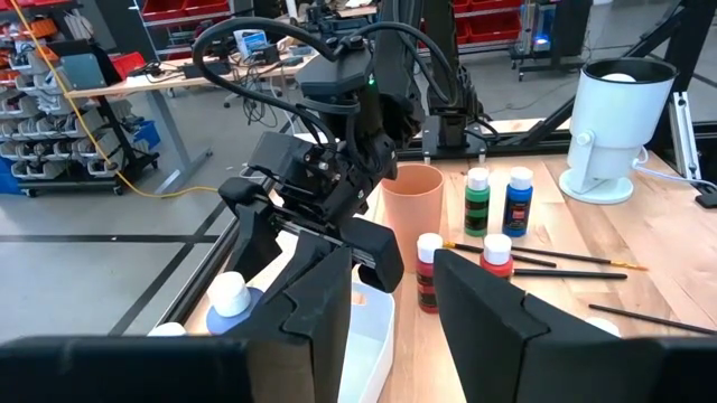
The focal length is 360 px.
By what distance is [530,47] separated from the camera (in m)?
3.975

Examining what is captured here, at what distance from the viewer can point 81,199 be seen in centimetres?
273.9

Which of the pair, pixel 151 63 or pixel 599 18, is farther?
pixel 599 18

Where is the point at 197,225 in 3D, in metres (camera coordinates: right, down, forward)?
(-1.021, 0.130, 2.255)

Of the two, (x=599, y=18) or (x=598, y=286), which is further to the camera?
(x=599, y=18)

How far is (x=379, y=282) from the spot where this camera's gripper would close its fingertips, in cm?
18.6

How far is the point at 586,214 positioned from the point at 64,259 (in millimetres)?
2649

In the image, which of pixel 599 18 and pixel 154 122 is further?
pixel 599 18

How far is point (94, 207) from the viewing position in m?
2.612

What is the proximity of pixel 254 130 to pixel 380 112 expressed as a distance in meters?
3.419

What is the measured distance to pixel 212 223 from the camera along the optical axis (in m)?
2.260

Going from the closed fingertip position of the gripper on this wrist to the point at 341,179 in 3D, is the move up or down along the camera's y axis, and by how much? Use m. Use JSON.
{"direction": "up", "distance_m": 0.040}

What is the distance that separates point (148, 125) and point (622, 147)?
11.433 ft

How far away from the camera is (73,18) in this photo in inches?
89.33

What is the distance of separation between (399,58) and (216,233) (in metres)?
2.021

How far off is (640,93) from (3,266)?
3034mm

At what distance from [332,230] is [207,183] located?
268.5 cm

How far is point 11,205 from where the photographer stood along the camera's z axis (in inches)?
110.88

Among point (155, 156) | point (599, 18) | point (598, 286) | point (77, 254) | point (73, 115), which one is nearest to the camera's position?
point (598, 286)

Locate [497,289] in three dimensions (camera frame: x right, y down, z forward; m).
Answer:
(0.029, 0.018, 0.076)

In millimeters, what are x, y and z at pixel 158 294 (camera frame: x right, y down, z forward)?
(-1007, 448, 1786)

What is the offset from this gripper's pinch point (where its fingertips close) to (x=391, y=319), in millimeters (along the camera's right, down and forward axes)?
(18, 89, 230)

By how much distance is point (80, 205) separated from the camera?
267.3cm

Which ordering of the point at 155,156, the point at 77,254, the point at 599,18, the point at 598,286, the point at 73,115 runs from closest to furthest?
the point at 598,286 → the point at 77,254 → the point at 73,115 → the point at 155,156 → the point at 599,18

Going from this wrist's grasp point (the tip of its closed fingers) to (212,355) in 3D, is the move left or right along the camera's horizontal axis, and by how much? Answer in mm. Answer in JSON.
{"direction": "left", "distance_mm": 25}

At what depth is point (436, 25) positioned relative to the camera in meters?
0.541

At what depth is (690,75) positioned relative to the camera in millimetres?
594
